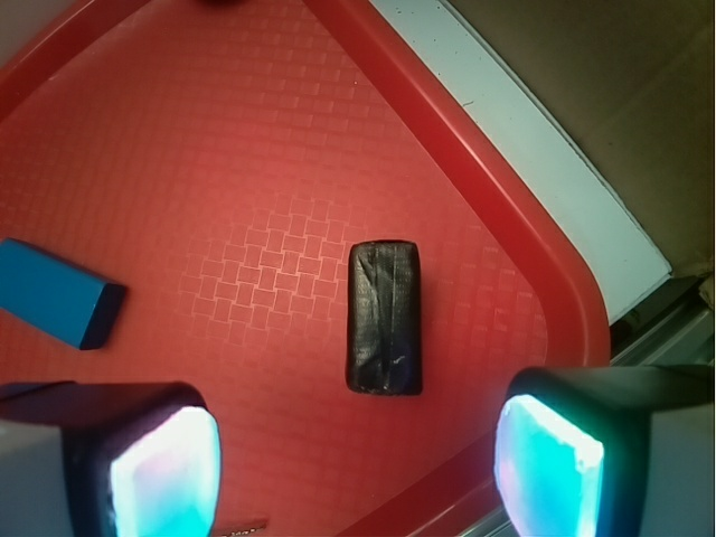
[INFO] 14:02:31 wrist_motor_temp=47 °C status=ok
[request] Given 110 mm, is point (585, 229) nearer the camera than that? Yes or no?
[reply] no
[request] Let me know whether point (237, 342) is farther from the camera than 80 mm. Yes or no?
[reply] yes
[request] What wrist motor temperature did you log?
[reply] The logged wrist motor temperature was 47 °C.
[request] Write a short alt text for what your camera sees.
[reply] A black block and a blue block lie on a textured red tray, with two glowing gripper fingers in the foreground.
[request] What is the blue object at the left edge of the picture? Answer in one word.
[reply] Block
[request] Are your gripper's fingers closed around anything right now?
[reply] No, the fingers are apart with nothing held between them.
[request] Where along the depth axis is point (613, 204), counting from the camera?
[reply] 154 mm
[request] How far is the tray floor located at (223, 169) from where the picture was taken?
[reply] 167 mm
